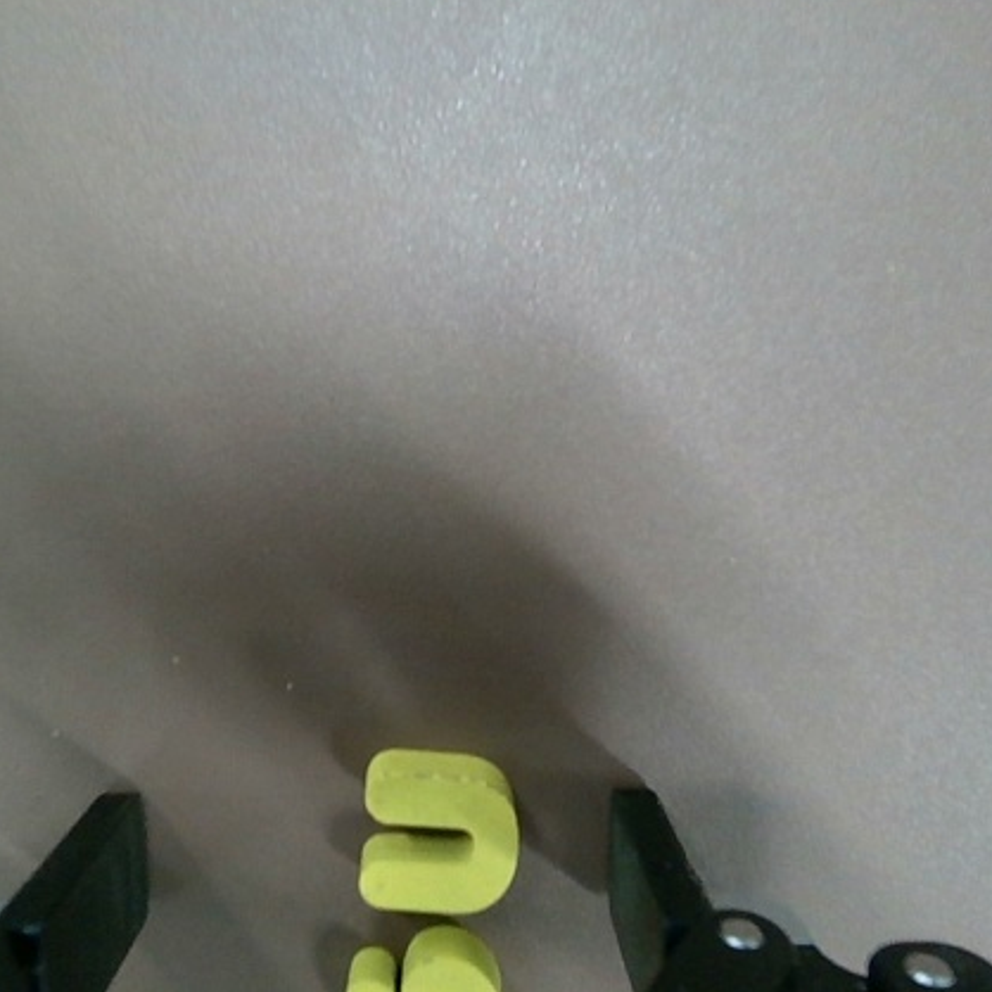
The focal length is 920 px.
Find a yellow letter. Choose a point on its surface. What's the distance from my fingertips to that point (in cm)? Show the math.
Where the fingertips would meet: pixel (379, 820), depth ≈ 16.4 cm
Yellow letter: pixel (454, 872), depth ≈ 14.1 cm
Ahead = object depth - fingertip depth = 14.1 - 16.4 = -2.3 cm
Right of the fingertips ≈ 1.3 cm
Down from the fingertips ≈ -0.1 cm
Distance = √(ahead² + right² + down²) = √((-2.3)² + 1.3² + (-0.1)²) = 2.6 cm
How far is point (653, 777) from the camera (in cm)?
14.7
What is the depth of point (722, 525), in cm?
14.0
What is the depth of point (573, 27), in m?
0.128
